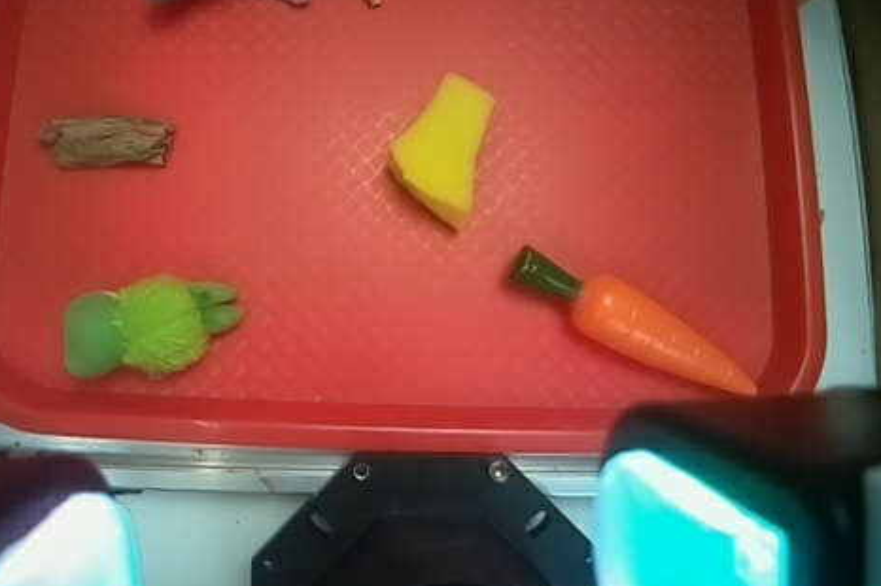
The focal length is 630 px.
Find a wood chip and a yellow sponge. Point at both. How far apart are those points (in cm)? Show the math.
Wood chip: pixel (106, 140), depth ≈ 28.7 cm
Yellow sponge: pixel (443, 148), depth ≈ 27.2 cm
Offset in the image plane ≈ 15.4 cm
Depth offset = 28.7 − 27.2 = 1.5 cm
Straight-line distance = √(offset in the image plane² + depth offset²) = √(15.4² + 1.5²) = 15.5 cm
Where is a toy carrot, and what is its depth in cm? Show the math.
Pixel: (645, 327)
Opposite edges: (514, 263), (752, 382)
Size in the image = √((752 − 514)² + (382 − 263)²) = 266 px
True size ≈ 12.6 cm
Depth = focal length × true size / size in the image = 630 × 12.6 / 266 = 29.8 cm
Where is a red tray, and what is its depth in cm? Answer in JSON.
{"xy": [630, 67], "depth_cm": 30.8}
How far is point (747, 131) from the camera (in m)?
0.31
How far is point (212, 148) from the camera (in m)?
0.30
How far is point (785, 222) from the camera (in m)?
0.29
